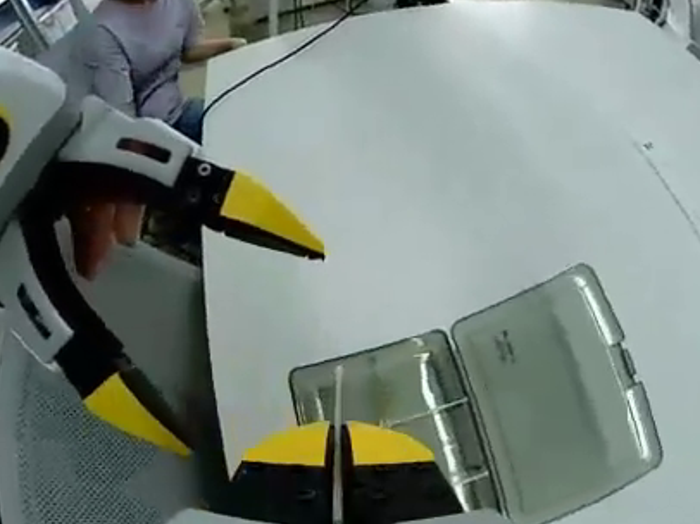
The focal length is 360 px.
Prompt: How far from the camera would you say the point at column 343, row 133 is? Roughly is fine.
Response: 42 centimetres

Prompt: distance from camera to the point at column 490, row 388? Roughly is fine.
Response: 23 centimetres

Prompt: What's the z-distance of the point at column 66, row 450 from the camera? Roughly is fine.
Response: 18 centimetres

